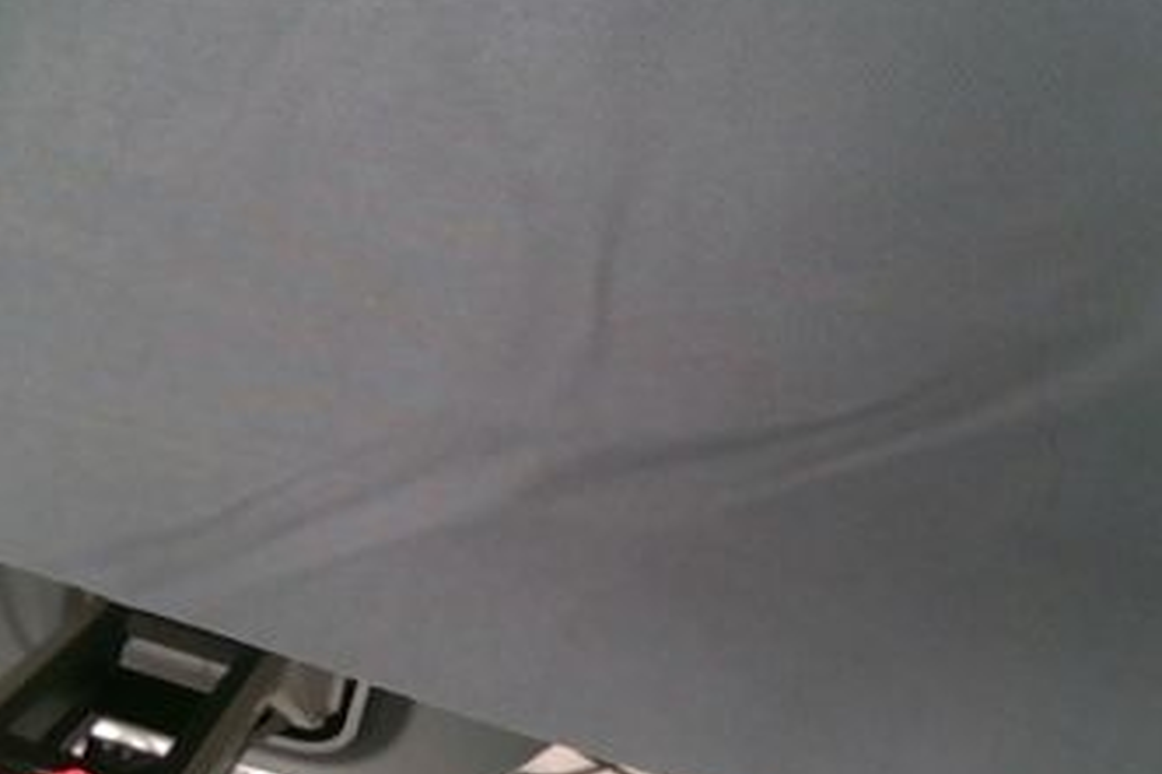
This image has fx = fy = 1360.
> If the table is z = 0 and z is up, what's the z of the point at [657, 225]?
0.0 cm
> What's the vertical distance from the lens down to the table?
20.1 cm
